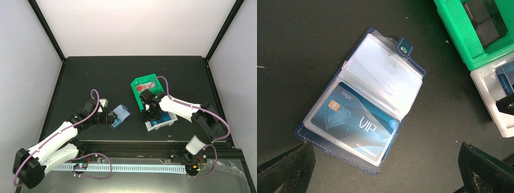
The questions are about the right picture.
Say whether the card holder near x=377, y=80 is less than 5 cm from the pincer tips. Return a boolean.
False
